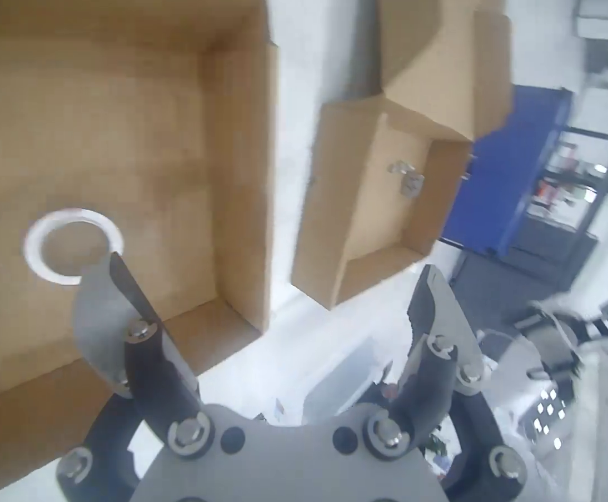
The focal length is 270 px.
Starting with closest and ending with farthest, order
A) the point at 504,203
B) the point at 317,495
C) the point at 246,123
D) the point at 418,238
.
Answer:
1. the point at 317,495
2. the point at 246,123
3. the point at 418,238
4. the point at 504,203

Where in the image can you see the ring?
(73, 246)

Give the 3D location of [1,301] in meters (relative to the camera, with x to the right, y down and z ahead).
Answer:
(-0.180, 0.030, 0.138)

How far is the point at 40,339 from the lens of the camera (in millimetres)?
161

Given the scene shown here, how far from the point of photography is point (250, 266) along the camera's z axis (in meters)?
0.21

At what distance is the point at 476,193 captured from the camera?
3.677 ft

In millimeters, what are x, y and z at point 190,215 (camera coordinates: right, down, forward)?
(-90, -28, 207)

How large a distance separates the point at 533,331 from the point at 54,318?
57.1 centimetres

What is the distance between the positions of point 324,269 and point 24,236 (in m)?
0.24

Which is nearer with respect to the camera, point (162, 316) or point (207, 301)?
point (162, 316)

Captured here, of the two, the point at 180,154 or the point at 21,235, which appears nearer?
the point at 21,235

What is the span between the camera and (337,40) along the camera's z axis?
9.71 inches

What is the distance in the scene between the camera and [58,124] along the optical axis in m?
0.13

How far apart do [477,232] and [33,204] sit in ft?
4.46

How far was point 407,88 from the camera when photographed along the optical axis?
0.24 m

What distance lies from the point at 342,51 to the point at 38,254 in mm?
296

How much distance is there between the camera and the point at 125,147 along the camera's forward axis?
158mm

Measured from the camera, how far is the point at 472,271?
4593mm
